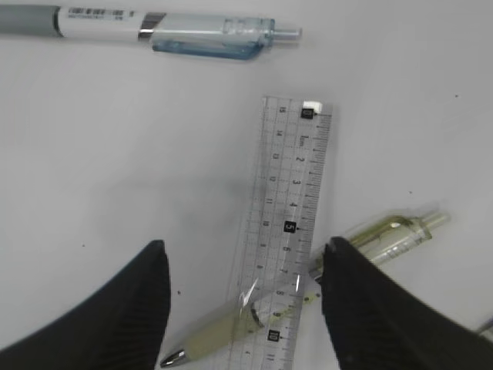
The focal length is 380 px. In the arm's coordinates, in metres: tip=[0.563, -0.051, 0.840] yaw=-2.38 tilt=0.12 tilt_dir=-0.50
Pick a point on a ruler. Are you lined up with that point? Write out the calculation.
Ruler: at (280, 221)
Spot straight below the gripper: (246, 190)
Error right in the image ≈ 0.016 m
Error up in the image ≈ -0.012 m
Image right, in the arm's axes = (cos(yaw), sin(yaw)) = (cos(-2.38), sin(-2.38)) = (-0.724, -0.690)
Image up, in the arm's axes = (-sin(yaw), cos(yaw)) = (0.690, -0.724)
Move = error right * image right + error up * image up = 0.016 * (-0.724, -0.690) + (-0.012) * (0.690, -0.724) = (-0.020, -0.002) m
New position = tip + move = (0.563, -0.051) + (-0.020, -0.002) = (0.543, -0.053) m
Distance to move = sqrt((-0.020)^2 + (-0.002)^2) = 0.02010 m
Lined up (within 0.02 m)? 0.02010 >= 0.02, so no
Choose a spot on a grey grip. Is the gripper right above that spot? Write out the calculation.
Grey grip: at (19, 19)
Spot straight below the gripper: (246, 190)
Error right in the image ≈ -0.091 m
Error up in the image ≈ 0.071 m
Image right, in the arm's axes = (cos(yaw), sin(yaw)) = (cos(-2.38), sin(-2.38)) = (-0.724, -0.690)
Image up, in the arm's axes = (-sin(yaw), cos(yaw)) = (0.690, -0.724)
Move = error right * image right + error up * image up = -0.091 * (-0.724, -0.690) + 0.071 * (0.690, -0.724) = (0.115, 0.011) m
New position = tip + move = (0.563, -0.051) + (0.115, 0.011) = (0.678, -0.040) m
Distance to move = sqrt(0.115^2 + 0.011^2) = 0.116 m
Lined up (within 0.02 m)? 0.116 >= 0.02, so no
